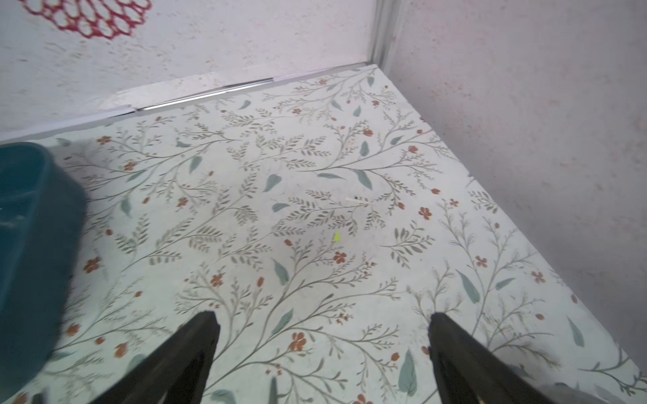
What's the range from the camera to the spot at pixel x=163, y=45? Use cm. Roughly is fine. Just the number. 38
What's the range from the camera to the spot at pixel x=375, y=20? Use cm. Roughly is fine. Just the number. 46
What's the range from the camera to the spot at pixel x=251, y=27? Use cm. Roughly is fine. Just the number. 40
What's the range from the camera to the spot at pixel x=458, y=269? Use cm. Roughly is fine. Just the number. 26
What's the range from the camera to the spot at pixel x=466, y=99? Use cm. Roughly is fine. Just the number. 36
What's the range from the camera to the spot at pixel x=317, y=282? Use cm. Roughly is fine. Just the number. 25
